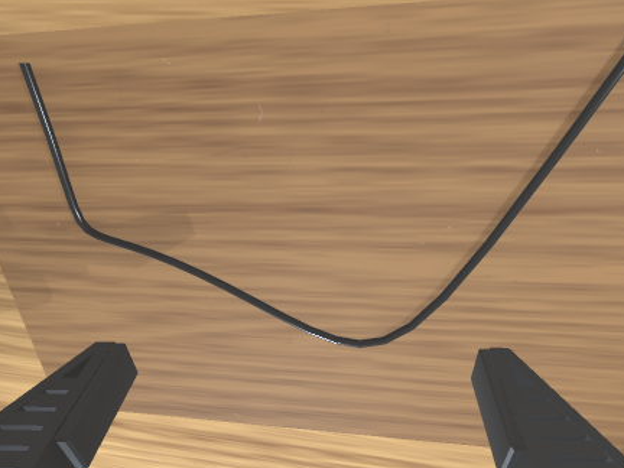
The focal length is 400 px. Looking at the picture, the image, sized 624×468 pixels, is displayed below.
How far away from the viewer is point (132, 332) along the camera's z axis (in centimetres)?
24.0

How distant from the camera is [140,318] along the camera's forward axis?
23.4 centimetres

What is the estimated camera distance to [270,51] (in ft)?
0.526

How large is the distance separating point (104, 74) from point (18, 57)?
4.2 cm

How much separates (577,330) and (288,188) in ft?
0.490

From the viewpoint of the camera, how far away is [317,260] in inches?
7.61

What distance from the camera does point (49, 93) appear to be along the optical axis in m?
0.190

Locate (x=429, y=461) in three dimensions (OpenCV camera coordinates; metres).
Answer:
(0.070, 0.134, 0.232)

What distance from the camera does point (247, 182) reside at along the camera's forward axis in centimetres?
18.5

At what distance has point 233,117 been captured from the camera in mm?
175

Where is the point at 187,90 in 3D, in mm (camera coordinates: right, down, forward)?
(-53, -62, 175)

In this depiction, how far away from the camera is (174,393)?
25.3cm

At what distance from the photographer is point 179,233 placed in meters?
0.205

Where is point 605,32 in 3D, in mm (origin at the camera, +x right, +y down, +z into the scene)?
(103, -71, 131)
